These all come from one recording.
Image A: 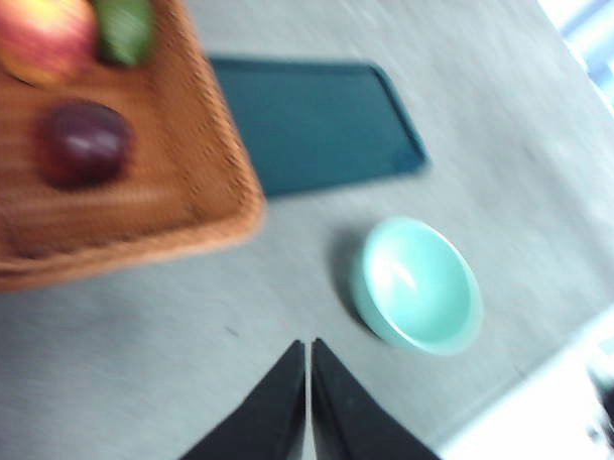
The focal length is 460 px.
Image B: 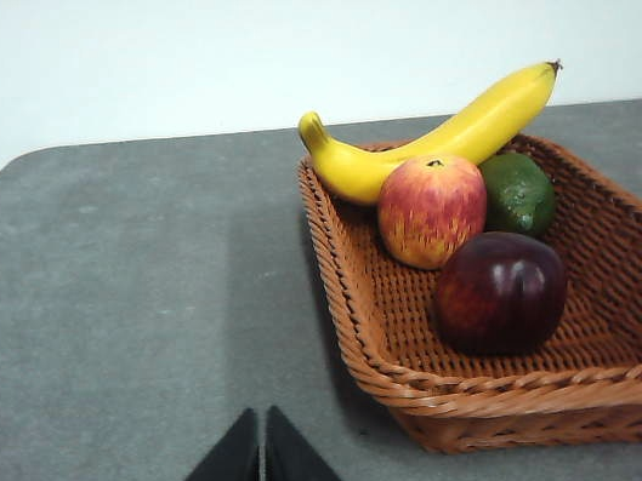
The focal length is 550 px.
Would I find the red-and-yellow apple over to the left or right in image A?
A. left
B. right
A
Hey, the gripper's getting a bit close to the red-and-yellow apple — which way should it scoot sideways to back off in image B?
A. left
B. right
A
